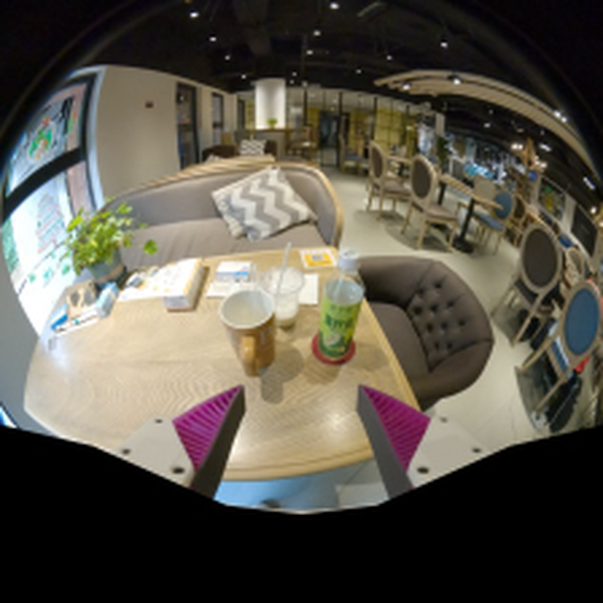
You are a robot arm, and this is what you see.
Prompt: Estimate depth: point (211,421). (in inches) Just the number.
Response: 3.9

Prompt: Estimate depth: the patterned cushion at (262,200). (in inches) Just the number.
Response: 48.6

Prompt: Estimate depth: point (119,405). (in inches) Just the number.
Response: 12.7

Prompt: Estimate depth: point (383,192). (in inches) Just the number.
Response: 101.7

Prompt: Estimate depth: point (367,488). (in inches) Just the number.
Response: 28.0

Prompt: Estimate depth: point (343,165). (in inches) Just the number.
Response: 198.9

